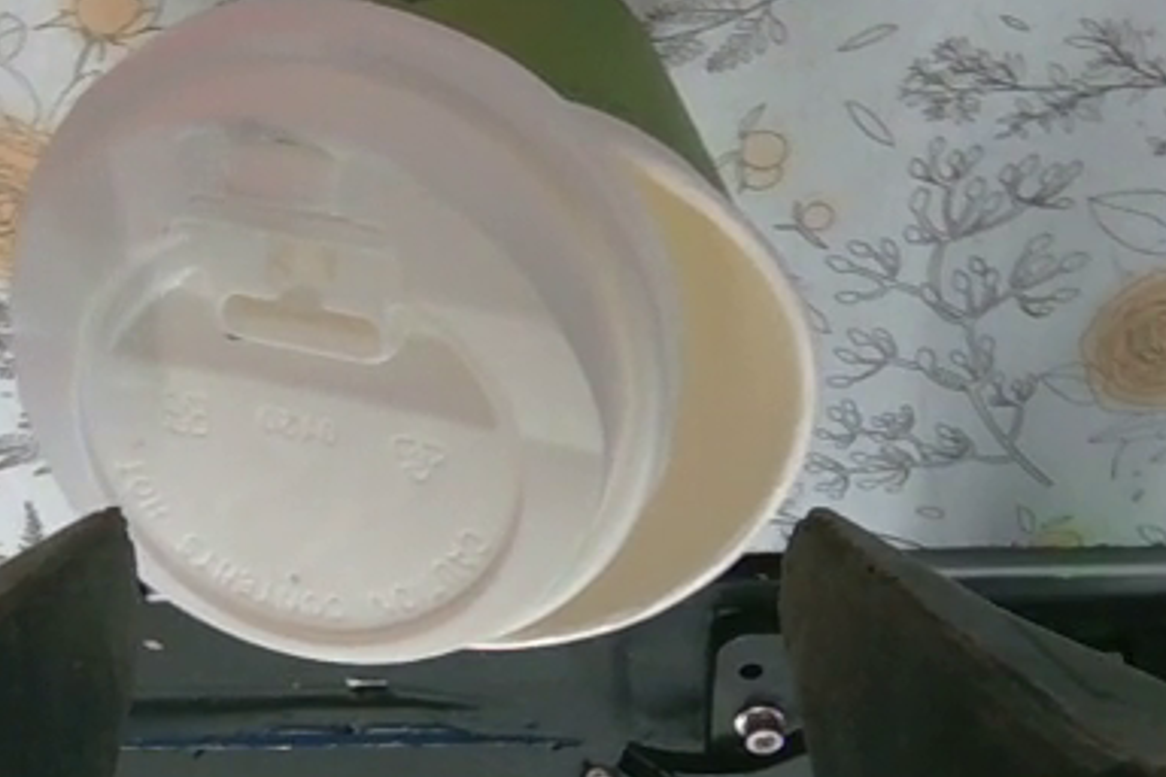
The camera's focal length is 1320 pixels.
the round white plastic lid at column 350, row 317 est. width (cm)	8
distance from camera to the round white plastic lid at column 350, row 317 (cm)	14
